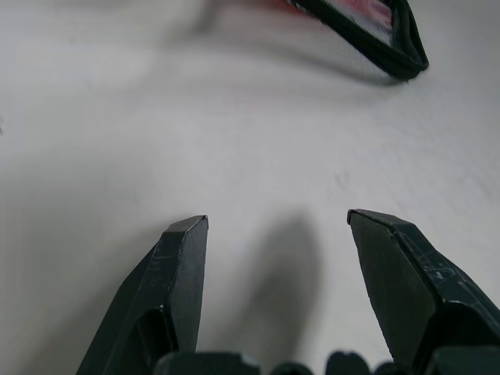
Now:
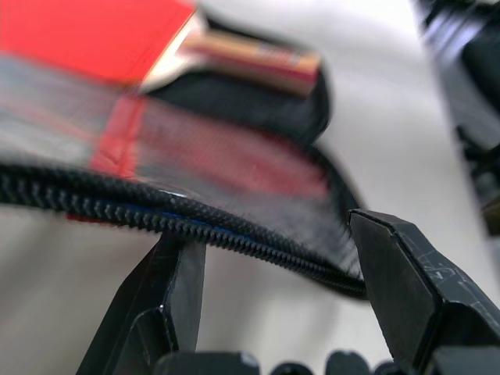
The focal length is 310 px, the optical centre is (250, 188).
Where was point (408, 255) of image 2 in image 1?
on the gripper
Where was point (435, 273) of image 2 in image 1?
on the gripper
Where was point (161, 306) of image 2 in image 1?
on the gripper
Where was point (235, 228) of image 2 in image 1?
moved
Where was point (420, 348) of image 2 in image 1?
on the gripper
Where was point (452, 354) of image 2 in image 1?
on the gripper
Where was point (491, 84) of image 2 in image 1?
out of view
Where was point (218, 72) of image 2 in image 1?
out of view
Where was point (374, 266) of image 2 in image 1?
on the gripper
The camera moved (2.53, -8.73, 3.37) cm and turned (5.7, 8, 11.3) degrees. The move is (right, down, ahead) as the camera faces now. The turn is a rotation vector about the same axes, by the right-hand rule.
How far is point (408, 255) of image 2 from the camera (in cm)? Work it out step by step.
Same point in image 1: it moves with the camera, so can't triangulate
Depth ≈ 6.9 cm
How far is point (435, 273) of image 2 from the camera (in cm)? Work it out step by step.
Same point in image 1: it moves with the camera, so can't triangulate
Depth ≈ 6.3 cm
